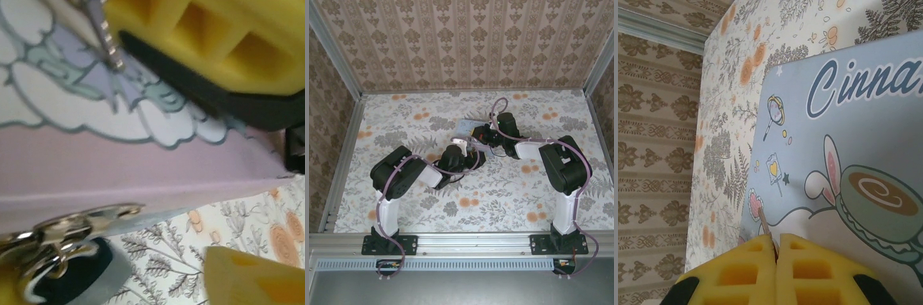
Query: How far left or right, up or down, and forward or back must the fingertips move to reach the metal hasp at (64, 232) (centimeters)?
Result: left 1.2, then up 3.1, then back 2.3
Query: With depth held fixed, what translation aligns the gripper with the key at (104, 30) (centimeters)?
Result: left 0.4, then up 6.7
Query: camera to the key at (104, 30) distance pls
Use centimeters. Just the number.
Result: 5.5
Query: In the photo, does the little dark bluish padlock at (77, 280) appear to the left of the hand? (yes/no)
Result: yes
